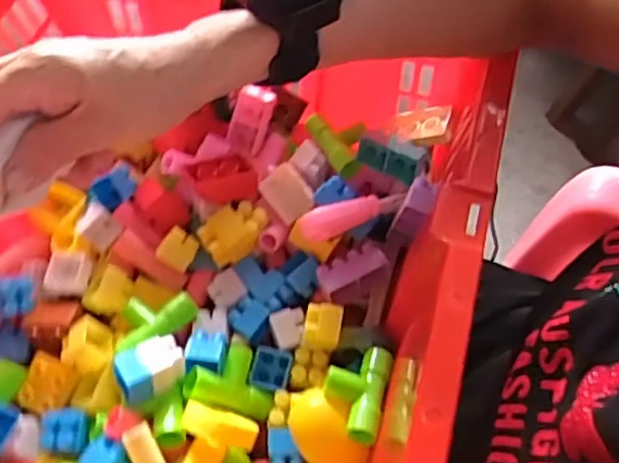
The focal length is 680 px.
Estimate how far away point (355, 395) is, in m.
0.417
